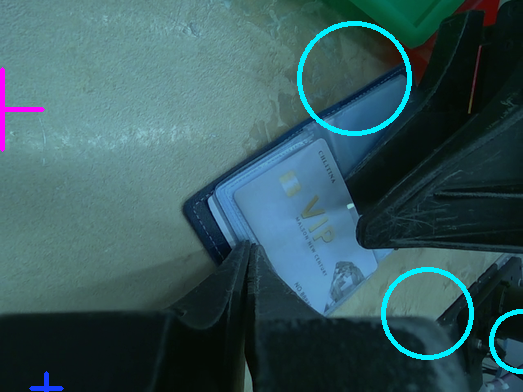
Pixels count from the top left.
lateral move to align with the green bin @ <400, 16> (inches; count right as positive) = +3.3
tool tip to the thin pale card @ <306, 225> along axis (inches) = 0.6
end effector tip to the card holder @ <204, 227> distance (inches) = 0.9
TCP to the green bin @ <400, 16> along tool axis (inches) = 4.3
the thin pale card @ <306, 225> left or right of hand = right
